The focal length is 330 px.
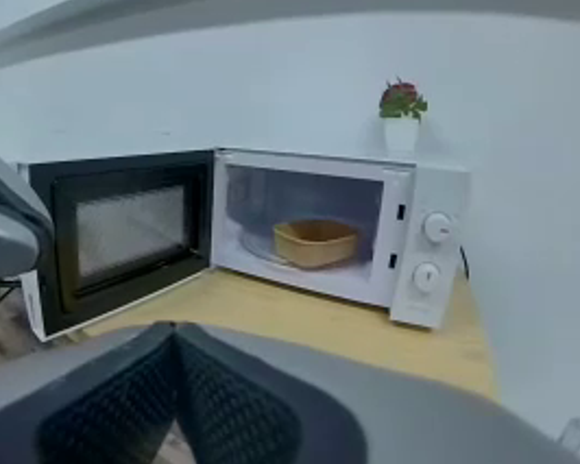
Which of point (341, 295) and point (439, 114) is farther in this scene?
point (439, 114)

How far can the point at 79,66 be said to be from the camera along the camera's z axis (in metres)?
1.102

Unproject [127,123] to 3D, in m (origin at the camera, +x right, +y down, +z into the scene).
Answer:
(-0.598, -0.405, 1.084)

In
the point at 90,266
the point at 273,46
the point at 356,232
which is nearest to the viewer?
the point at 90,266

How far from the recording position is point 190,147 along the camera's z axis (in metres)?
1.015

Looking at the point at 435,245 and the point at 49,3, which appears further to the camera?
the point at 49,3

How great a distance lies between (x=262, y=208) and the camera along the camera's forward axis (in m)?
0.902

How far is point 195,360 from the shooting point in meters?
0.101

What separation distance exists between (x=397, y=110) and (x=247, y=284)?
0.477 meters

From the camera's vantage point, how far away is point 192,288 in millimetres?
602

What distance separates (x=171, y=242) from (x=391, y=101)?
0.546 metres

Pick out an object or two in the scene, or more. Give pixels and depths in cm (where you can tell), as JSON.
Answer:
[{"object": "tan food container", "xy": [315, 240]}, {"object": "white microwave", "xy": [428, 240], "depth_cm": 51.8}]

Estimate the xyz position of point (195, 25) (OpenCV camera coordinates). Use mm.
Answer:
(-271, -665, 896)

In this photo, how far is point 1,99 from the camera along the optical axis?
1.378 m

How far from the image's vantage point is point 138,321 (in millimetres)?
477

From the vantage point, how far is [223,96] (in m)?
0.933

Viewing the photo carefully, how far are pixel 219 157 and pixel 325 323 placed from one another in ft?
1.135

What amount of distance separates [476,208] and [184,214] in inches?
26.67
